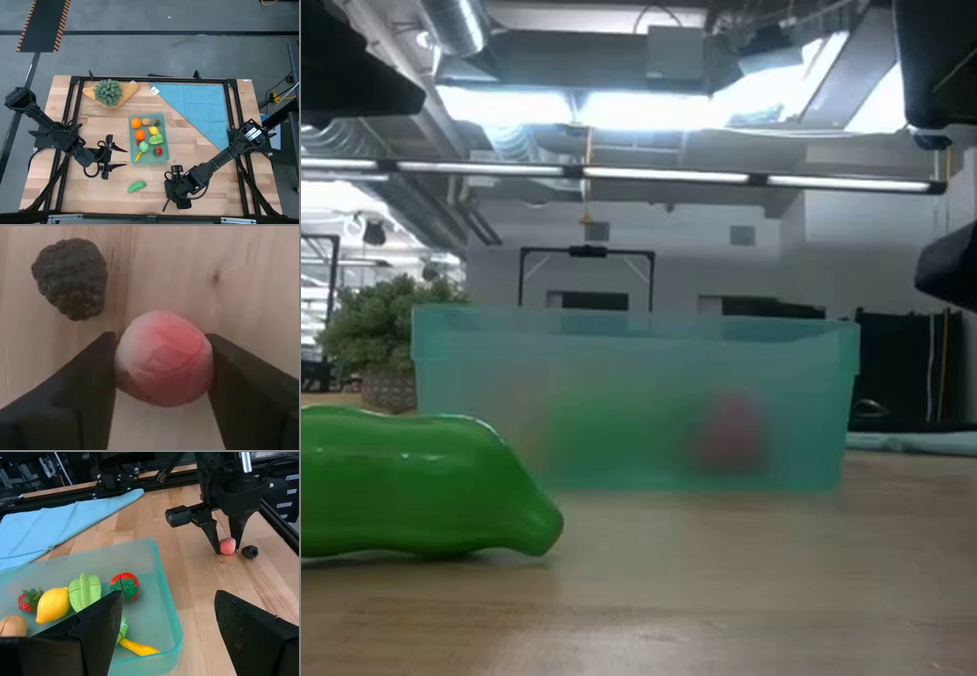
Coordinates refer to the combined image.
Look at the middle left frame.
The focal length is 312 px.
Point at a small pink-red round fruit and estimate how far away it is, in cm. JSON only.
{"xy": [163, 359], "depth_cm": 8.4}
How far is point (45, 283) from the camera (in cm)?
9.1
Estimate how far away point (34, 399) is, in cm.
6.1
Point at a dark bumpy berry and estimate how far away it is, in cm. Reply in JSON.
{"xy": [72, 278], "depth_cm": 9.1}
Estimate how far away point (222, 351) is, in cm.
8.9
